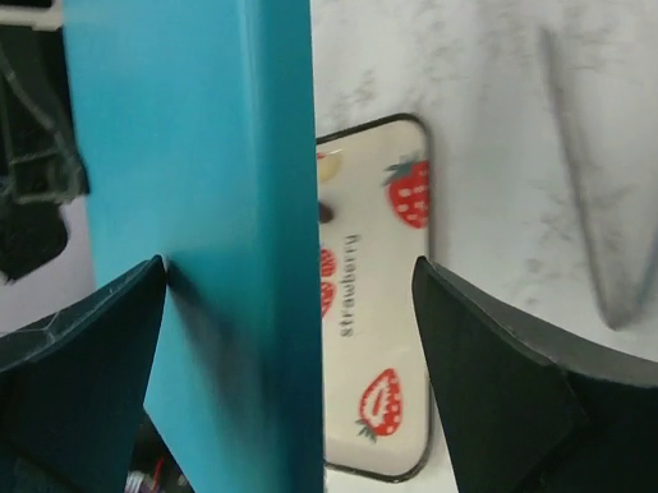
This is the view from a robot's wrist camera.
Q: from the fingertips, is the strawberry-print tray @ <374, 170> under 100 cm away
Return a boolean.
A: True
